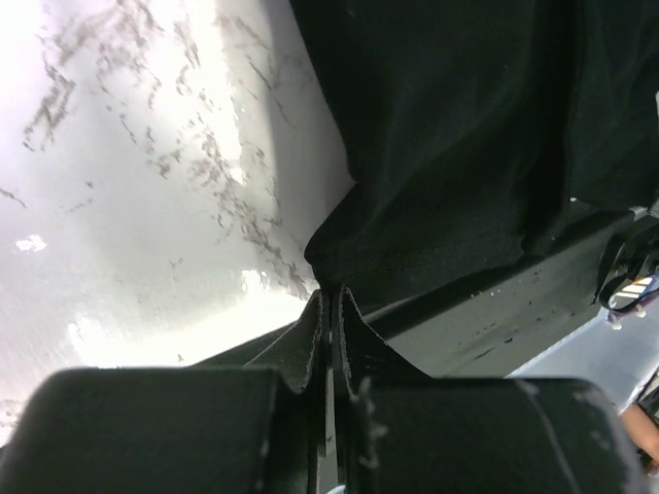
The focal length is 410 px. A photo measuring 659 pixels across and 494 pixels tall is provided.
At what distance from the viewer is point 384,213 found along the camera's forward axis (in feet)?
0.483

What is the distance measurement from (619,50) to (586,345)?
1.112 ft

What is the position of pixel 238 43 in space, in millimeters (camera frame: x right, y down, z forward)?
(-26, -54, 106)

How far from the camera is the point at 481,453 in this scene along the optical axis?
32 mm

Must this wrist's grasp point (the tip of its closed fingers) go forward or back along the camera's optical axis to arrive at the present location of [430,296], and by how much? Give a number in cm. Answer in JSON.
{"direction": "forward", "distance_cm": 7.8}

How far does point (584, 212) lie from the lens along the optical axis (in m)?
0.275

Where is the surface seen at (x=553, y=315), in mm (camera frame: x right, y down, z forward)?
(173, 53, 318)

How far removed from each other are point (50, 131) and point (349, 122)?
7.8 cm

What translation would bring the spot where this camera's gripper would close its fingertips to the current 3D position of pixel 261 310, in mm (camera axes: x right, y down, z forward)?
(-27, 5, 7)

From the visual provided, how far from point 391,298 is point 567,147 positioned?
0.098m

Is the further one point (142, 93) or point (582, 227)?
point (582, 227)

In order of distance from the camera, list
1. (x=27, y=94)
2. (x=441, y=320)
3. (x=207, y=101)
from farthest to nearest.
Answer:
(x=441, y=320) > (x=207, y=101) > (x=27, y=94)

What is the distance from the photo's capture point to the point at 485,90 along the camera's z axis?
0.441 ft

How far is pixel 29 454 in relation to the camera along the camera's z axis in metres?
0.031

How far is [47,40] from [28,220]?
0.043 m

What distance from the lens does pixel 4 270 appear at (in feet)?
0.338

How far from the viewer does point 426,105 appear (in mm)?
126

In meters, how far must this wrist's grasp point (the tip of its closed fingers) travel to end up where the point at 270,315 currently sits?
0.028

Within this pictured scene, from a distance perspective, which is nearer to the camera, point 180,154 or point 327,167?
point 180,154

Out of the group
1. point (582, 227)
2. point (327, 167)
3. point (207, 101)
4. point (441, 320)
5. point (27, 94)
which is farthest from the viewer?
point (582, 227)

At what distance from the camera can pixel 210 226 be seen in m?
0.128

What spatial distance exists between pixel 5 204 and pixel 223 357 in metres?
0.090

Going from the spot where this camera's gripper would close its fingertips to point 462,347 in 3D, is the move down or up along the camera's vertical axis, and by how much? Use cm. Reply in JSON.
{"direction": "down", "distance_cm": 4.6}

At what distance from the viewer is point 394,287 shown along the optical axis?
17.5 centimetres

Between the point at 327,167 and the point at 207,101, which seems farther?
the point at 327,167

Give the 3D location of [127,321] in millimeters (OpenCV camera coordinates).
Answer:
(-67, 23, 129)

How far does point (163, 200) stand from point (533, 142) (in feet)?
0.480
